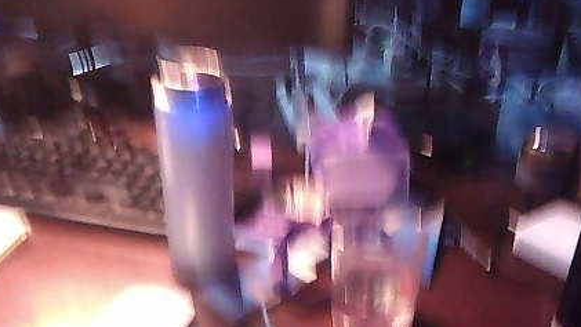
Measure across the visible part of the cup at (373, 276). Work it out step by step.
Physical span ≈ 7.2 cm
Edges: (331, 276), (420, 276)
Span in pixels = 420 - 331 = 89 px
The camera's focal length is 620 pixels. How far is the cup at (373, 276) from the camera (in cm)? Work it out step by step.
Distance = focal length × physical span / span in pixels = 620 × 7.2 / 89 = 50.2 cm
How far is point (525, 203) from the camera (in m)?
0.760
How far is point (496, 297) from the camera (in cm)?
59.4
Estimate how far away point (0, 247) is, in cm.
61.8
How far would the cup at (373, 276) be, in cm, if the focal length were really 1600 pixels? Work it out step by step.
Distance = focal length × physical span / span in pixels = 1600 × 7.2 / 89 = 129.4 cm
